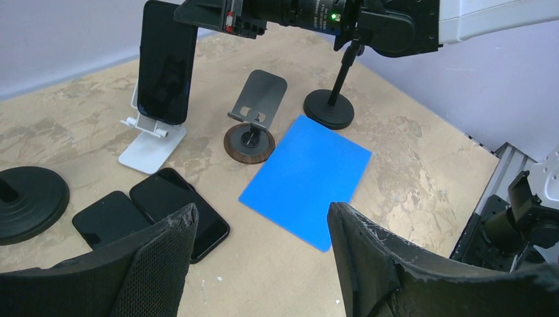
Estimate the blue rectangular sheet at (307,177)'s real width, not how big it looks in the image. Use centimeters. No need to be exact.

Around 16 cm

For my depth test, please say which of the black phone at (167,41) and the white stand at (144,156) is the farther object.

The white stand

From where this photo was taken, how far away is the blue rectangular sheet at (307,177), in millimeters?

Around 497 mm

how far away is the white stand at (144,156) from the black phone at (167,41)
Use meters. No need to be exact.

Around 0.19 m

